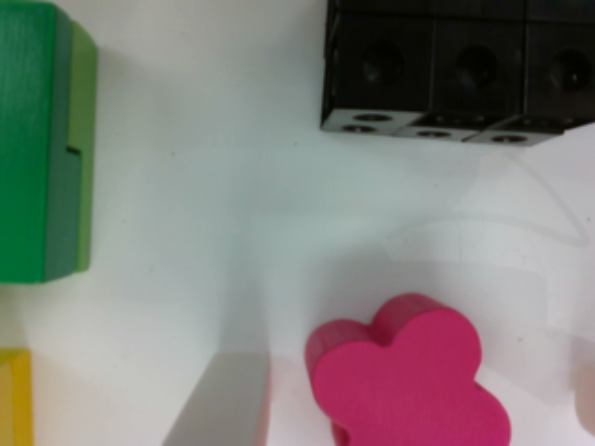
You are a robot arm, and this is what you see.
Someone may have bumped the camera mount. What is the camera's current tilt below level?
Around 87 degrees

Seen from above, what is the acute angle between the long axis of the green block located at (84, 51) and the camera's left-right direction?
Around 87 degrees

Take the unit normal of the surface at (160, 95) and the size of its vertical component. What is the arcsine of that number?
Around 90 degrees

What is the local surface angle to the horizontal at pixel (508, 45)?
Around 1 degree

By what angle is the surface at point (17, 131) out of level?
Around 1 degree

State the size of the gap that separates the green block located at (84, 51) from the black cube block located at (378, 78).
Around 58 mm

